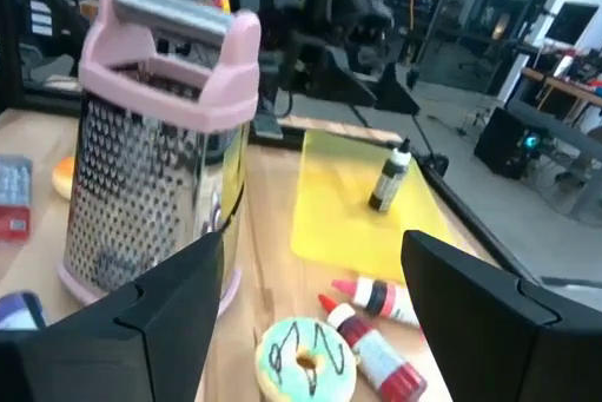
What lateral offset do the fingertips have to make up to be aligned with the white cap at (343, 311) in inches? Answer in JSON. Use signs: + is right.
Answer: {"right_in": 1.7}
how far till the fingertips are even with the white cap at (343, 311)
Give it in inches. Answer in JSON.
Answer: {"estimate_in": 7.8}
I want to point straight at the white cap at (343, 311). In my camera view, up or down? Answer in JSON.
Answer: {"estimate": "down"}
